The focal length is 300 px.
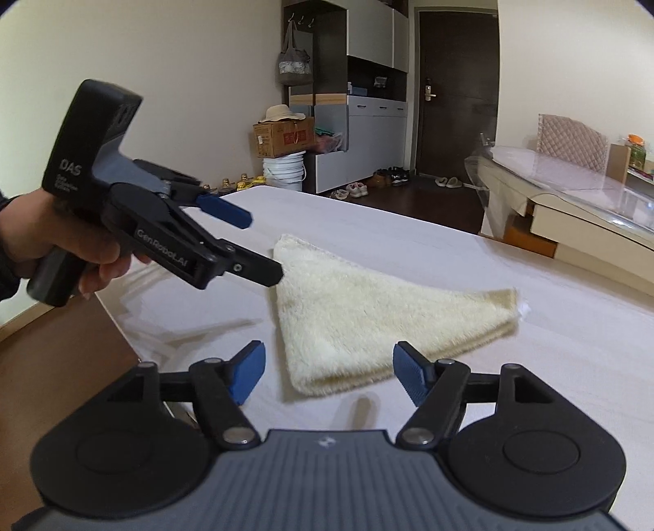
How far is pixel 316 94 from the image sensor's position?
2.284 metres

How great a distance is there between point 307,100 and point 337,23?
2.499 feet

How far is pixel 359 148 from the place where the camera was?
2546 millimetres

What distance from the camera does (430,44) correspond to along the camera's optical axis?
2.535 m

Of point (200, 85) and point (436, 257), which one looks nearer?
point (436, 257)

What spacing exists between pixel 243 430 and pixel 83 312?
1695mm

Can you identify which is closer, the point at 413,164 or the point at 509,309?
the point at 509,309

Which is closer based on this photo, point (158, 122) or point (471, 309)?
point (471, 309)

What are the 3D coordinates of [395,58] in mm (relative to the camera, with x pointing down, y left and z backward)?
(-2246, -696, -2465)

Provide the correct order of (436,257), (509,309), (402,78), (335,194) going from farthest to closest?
(402,78) → (335,194) → (436,257) → (509,309)

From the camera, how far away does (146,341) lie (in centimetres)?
21.1

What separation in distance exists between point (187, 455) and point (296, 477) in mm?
21

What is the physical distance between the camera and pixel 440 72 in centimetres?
265.7

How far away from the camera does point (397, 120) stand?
9.453 feet

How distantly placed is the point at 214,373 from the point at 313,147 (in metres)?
2.323

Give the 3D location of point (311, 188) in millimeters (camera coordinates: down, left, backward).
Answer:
(-693, 125, -2309)

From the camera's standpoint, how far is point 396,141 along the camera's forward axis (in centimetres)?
301.8

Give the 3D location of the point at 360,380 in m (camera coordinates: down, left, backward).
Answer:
(0.065, -0.021, -0.182)

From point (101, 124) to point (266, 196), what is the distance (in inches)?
17.02

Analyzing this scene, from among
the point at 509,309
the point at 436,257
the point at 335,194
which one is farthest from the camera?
the point at 335,194

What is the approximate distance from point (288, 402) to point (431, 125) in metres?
3.597

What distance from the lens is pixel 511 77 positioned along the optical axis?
1.213 meters

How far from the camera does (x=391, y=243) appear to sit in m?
0.360
